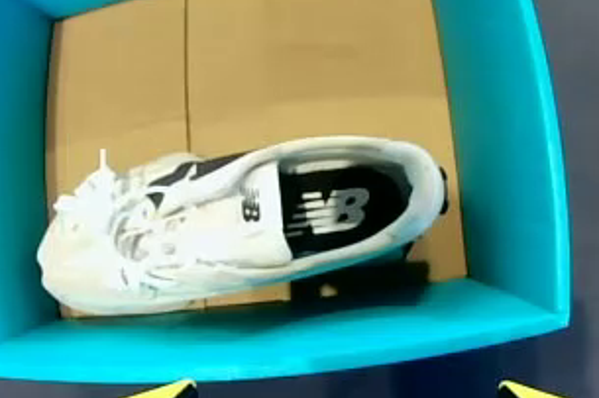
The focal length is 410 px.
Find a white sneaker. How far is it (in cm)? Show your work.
Position in the image: (242, 218)
Opposite edges: (233, 158), (248, 289)
Size in the image = sqrt((248 - 233)^2 + (289 - 158)^2) = 132 px
Physical size: about 7.0 cm
Distance = focal length * physical size / size in the image = 410 * 7.0 / 132 = 21.7 cm
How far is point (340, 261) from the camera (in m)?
0.220
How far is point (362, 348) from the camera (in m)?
0.187
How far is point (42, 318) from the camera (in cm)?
27.4
